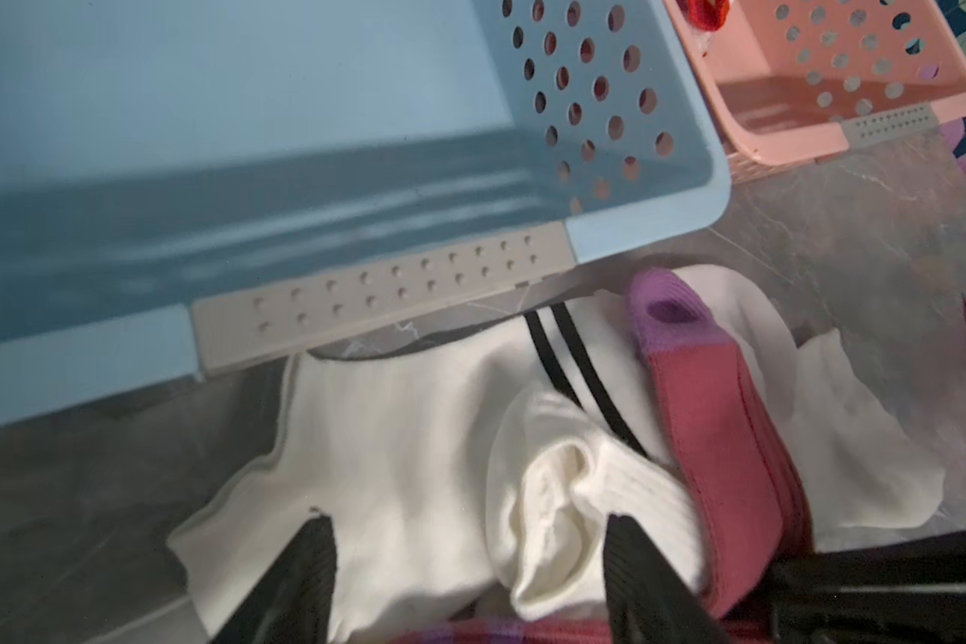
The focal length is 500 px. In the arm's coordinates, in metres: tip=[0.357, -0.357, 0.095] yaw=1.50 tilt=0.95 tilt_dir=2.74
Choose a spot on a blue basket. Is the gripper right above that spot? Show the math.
Blue basket: pixel (206, 75)
Going straight down, the gripper lands at: (380, 520)
Gap right in the picture: about -0.075 m
Gap up in the picture: about 0.137 m
Picture right, in the arm's axes = (cos(yaw), sin(yaw)) = (cos(1.50), sin(1.50)) = (0.071, 0.997)
Picture up, in the arm's axes = (-sin(yaw), cos(yaw)) = (-0.997, 0.071)
Move = gap right * picture right + gap up * picture up = -0.075 * (0.071, 0.997) + 0.137 * (-0.997, 0.071) = (-0.142, -0.065) m
Goal = tip + move = (0.357, -0.357) + (-0.142, -0.065) = (0.215, -0.422) m
Distance to move = sqrt((-0.142)^2 + (-0.065)^2) = 0.156 m
Lined up (within 0.02 m)? 0.156 >= 0.02, so no
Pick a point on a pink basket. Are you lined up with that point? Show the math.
Pink basket: pixel (834, 65)
Going straight down, the gripper lands at: (380, 520)
Gap right in the picture: about 0.247 m
Gap up in the picture: about 0.225 m
Picture right, in the arm's axes = (cos(yaw), sin(yaw)) = (cos(1.50), sin(1.50)) = (0.071, 0.997)
Picture up, in the arm's axes = (-sin(yaw), cos(yaw)) = (-0.997, 0.071)
Move = gap right * picture right + gap up * picture up = 0.247 * (0.071, 0.997) + 0.225 * (-0.997, 0.071) = (-0.207, 0.262) m
Goal = tip + move = (0.357, -0.357) + (-0.207, 0.262) = (0.150, -0.095) m
Distance to move = sqrt((-0.207)^2 + 0.262^2) = 0.334 m
Lined up (within 0.02 m)? 0.334 >= 0.02, so no
